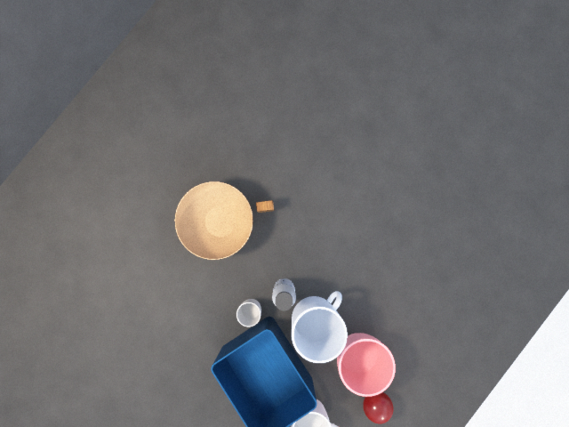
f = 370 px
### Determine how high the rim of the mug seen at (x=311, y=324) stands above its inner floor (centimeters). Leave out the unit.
11.2

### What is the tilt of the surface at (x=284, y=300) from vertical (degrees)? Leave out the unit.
90

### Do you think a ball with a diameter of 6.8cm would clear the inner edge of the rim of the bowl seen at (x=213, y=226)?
yes

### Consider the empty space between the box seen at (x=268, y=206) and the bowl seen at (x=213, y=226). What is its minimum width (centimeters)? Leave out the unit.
1.0

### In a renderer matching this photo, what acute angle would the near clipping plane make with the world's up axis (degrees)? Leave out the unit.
87

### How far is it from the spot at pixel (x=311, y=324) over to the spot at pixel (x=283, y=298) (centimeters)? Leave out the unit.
16.4

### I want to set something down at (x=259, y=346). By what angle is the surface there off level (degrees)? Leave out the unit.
0

